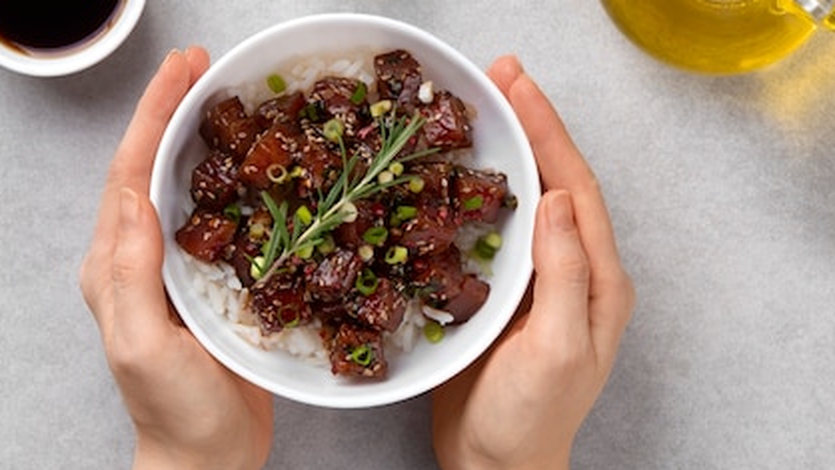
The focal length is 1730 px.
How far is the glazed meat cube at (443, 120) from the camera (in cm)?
63.7
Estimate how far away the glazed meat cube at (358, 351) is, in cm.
63.2
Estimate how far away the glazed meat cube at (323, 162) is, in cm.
62.9
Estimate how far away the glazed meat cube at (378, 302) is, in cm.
62.6
